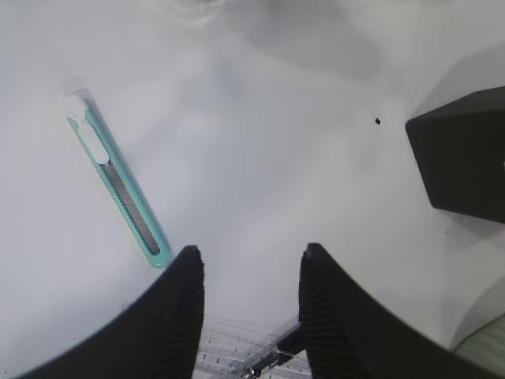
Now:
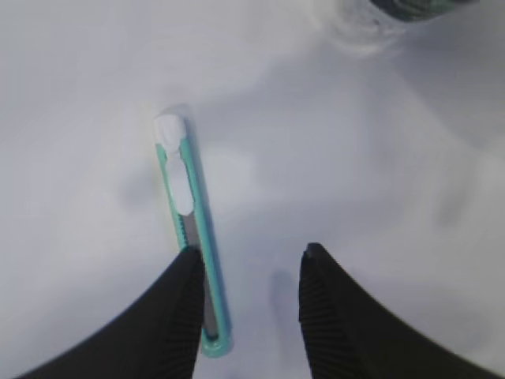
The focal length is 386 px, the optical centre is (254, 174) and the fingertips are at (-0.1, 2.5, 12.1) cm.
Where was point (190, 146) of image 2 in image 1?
[93, 114]
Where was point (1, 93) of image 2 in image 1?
out of view
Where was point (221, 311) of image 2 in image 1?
[156, 230]
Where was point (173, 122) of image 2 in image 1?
[76, 99]
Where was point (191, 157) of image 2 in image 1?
[97, 122]
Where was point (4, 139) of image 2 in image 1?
out of view
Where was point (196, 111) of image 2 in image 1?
[92, 90]
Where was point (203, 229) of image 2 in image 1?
[122, 171]
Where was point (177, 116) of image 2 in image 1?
[77, 95]
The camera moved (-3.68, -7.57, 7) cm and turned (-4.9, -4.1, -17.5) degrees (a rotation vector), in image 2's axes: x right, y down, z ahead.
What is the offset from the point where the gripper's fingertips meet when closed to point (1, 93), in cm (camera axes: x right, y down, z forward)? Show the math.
Same point in image 1: out of view, so can't triangulate
Depth ≈ 18.8 cm
Right of the camera = (x − centre x) × depth / focal length = (1 − 254) × 18.8 / 386 = -12.3 cm
Down from the camera = (y − centre y) × depth / focal length = (93 − 174) × 18.8 / 386 = -3.9 cm
Offset = (right, down, depth) − fingertips = (-12.3, -3.9, 18.8) − (-0.1, 2.5, 12.1) = (-12.2, -6.4, 6.7) cm
Between the fingers? no
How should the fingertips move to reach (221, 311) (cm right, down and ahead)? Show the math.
Same point in image 1: (156, 230)
Lens distortion: small
Corrected for the turn = (156, 230) rotated by (4.9, 4.1, 17.5) degrees = (178, 169)
Parallax in y = 169 − 311 = -142 px
Pixels from centre = 169 − 174 = -5 px
Depth = (focal length × move down − pixels from centre × move ahead) / parallax = (386 × (-7.57) − (-5) × 7) / (-142) = (-2922.02 − (-35)) / (-142) = -2887.02 / (-142) = 20.3 cm
Right of the camera = (x − centre x) × depth / focal length = (221 − 254) × 20.3 / 386 = -1.7 cm
Down from the camera = (y − centre y) × depth / focal length = (311 − 174) × 20.3 / 386 = 7.2 cm
Offset = (right, down, depth) − fingertips = (-1.7, 7.2, 20.3) − (-0.1, 2.5, 12.1) = (-1.6, 4.7, 8.2) cm
Between the fingers? no
